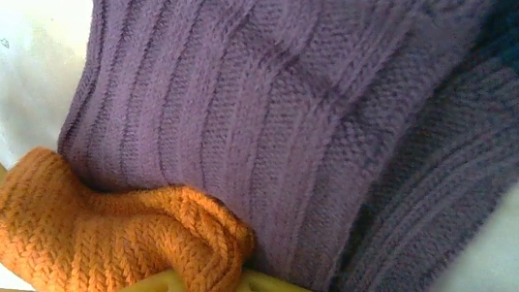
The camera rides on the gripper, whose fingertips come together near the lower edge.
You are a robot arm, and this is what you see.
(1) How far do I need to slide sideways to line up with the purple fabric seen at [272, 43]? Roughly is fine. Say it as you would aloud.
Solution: Right: eleven millimetres
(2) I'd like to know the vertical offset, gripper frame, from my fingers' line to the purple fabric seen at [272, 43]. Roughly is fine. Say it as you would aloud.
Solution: Up: fifty-nine millimetres
